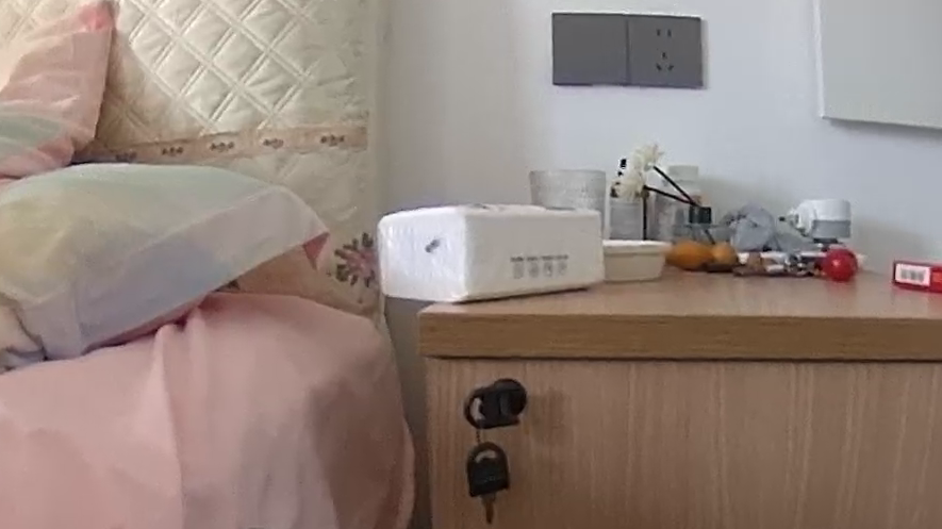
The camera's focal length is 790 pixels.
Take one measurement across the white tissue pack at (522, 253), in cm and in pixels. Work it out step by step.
Physical span ≈ 16.2 cm
Endpoints: (378, 253), (602, 253)
Apparent span = 602 - 378 = 224 px
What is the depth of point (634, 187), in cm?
80.2
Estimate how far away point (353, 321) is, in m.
0.697
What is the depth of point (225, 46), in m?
0.712
